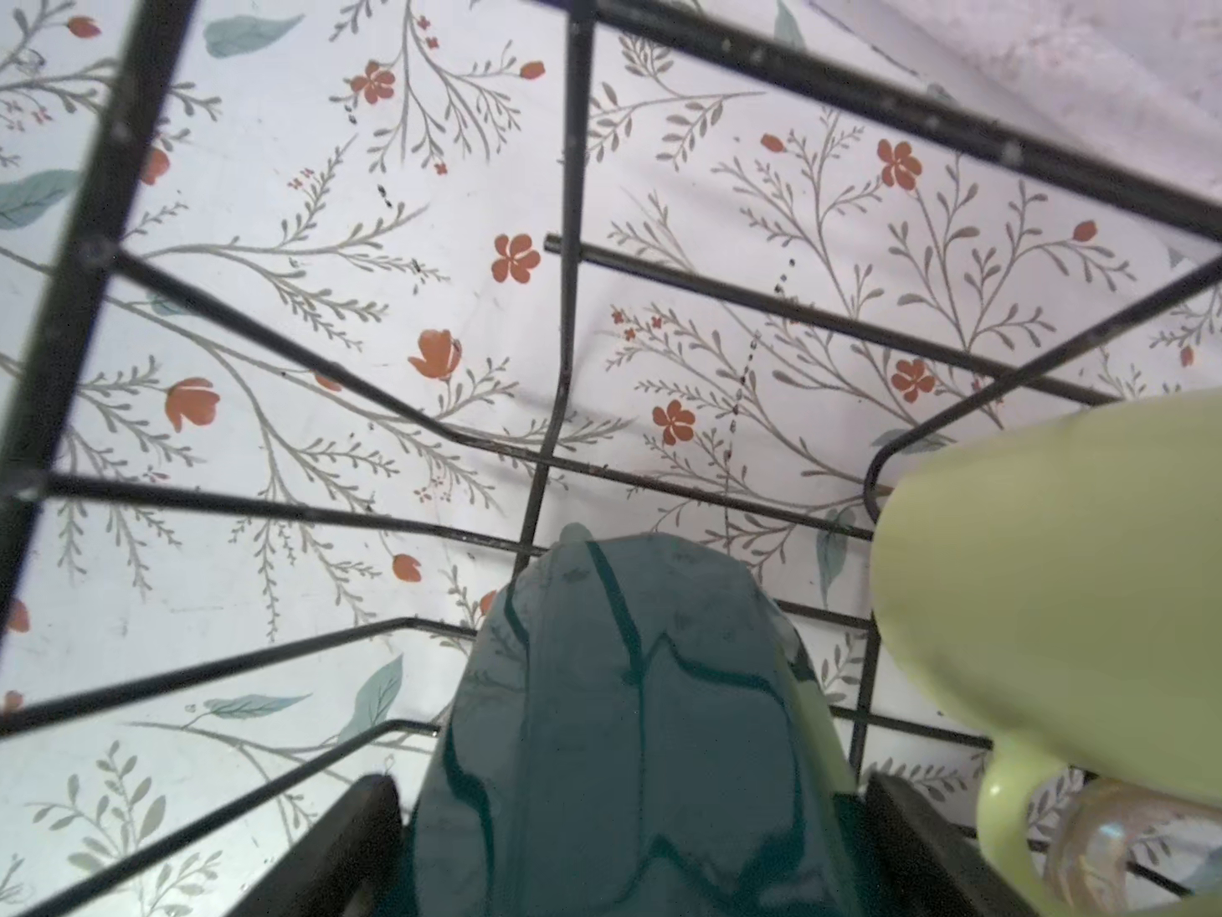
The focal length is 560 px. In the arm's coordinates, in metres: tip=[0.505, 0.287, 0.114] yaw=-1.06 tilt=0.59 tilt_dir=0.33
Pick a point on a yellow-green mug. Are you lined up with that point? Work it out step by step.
Yellow-green mug: pixel (1140, 591)
Where the gripper would land: (595, 688)
Gap right in the image: about 0.087 m
Gap up in the image: about 0.034 m
Image right, in the arm's axes = (cos(yaw), sin(yaw)) = (cos(-1.06), sin(-1.06)) = (0.489, -0.872)
Image up, in the arm's axes = (-sin(yaw), cos(yaw)) = (0.872, 0.489)
Move = gap right * image right + gap up * image up = 0.087 * (0.489, -0.872) + 0.034 * (0.872, 0.489) = (0.072, -0.059) m
Goal = tip + move = (0.505, 0.287) + (0.072, -0.059) = (0.577, 0.228) m
Distance to move = sqrt(0.072^2 + (-0.059)^2) = 0.093 m
Lined up (within 0.02 m)? 0.093 >= 0.02, so no
